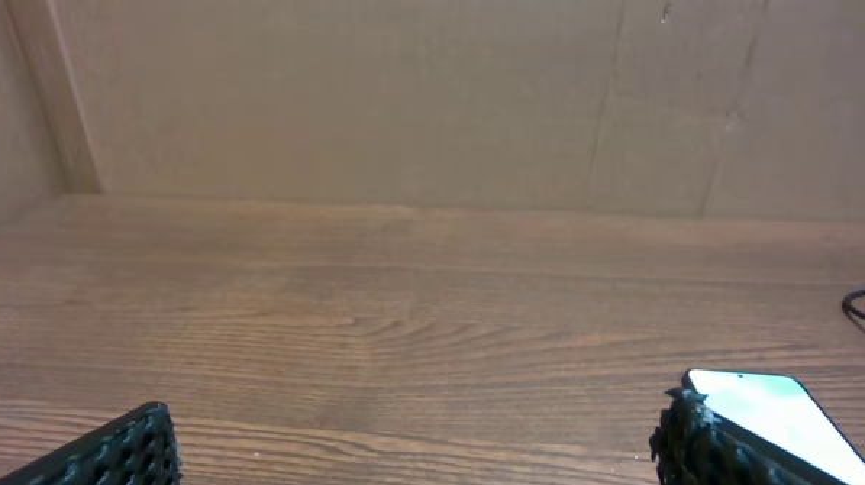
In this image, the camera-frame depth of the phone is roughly 296 mm.
